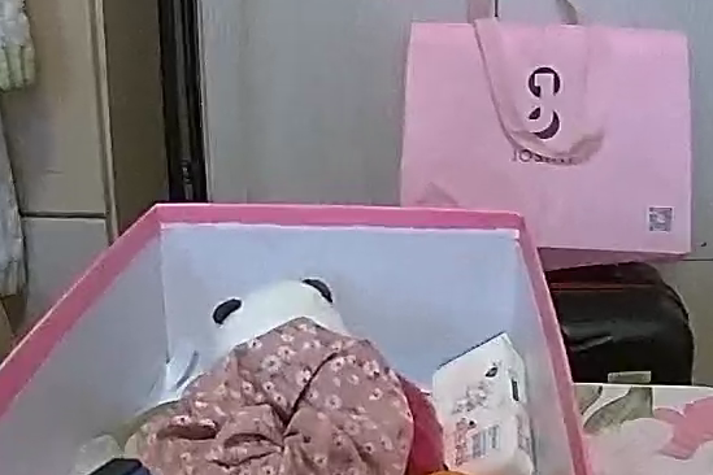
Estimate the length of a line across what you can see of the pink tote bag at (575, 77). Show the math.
Physical span ~ 31.2 cm
Edges: (407, 73), (689, 80)
Span in pixels = sqrt((689 - 407)**2 + (80 - 73)**2) = 282 px
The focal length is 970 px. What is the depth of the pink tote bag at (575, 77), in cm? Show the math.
Distance = focal length * physical span / span in pixels = 970 * 31.2 / 282 = 107.3 cm
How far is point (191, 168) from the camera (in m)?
1.216
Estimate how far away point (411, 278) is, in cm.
52.6
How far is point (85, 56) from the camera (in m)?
1.214
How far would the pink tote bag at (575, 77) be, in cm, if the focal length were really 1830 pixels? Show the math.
Distance = focal length * physical span / span in pixels = 1830 * 31.2 / 282 = 202.5 cm
